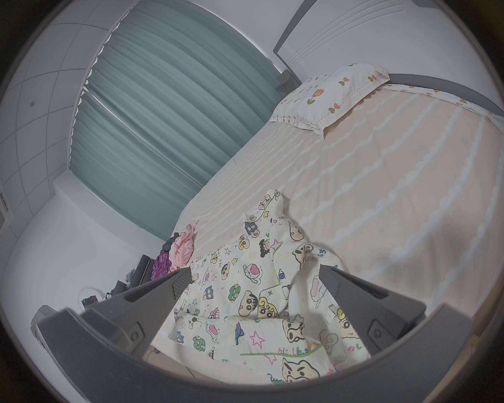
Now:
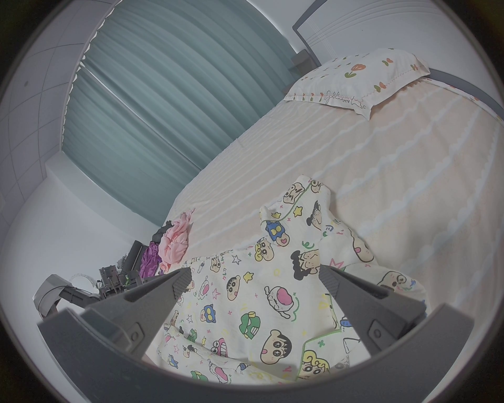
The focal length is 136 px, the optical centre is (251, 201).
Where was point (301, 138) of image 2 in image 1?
[276, 158]
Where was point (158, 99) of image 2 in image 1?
[160, 123]
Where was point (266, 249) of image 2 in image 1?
[245, 240]
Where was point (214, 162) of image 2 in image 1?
[214, 179]
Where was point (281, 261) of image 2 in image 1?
[253, 247]
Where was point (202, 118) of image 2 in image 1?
[201, 139]
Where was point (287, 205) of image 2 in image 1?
[260, 211]
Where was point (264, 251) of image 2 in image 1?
[244, 242]
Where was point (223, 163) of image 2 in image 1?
[221, 180]
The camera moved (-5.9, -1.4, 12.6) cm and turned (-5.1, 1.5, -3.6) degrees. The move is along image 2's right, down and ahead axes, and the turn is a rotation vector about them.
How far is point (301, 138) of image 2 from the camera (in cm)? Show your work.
Match in image 1: (276, 158)
Lens distortion: too large to triangulate
Depth by eye ≈ 39.9 cm
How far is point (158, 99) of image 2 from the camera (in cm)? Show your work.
Match in image 1: (160, 123)
Lens distortion: too large to triangulate
Depth by eye ≈ 103.0 cm
